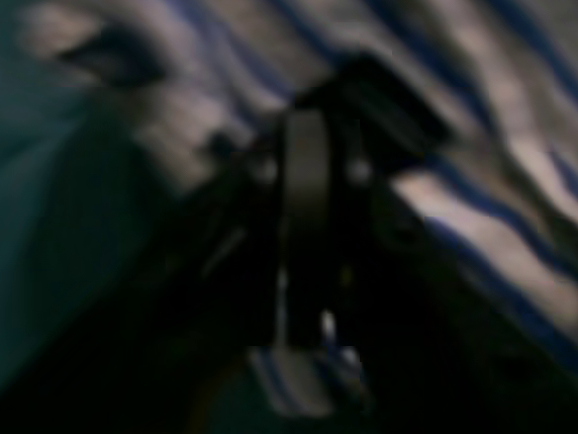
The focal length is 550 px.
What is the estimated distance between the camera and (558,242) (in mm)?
180

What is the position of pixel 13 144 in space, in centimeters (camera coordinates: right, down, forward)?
(-11.2, -3.0, 22.6)

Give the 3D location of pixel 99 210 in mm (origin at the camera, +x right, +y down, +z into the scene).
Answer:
(-75, -3, 220)

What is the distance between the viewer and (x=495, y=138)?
0.180m

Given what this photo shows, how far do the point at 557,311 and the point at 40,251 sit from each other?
0.640 feet

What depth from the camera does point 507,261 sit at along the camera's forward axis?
181 millimetres

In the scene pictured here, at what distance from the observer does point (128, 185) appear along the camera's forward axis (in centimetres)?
21.6

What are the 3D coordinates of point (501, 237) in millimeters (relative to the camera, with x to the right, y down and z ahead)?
(71, 7, 181)

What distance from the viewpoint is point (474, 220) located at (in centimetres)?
18.2

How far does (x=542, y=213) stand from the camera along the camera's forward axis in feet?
0.591

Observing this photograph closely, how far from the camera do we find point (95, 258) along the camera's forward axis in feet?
0.725

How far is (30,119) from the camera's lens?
22.4 cm

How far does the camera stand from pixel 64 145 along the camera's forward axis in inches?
8.71
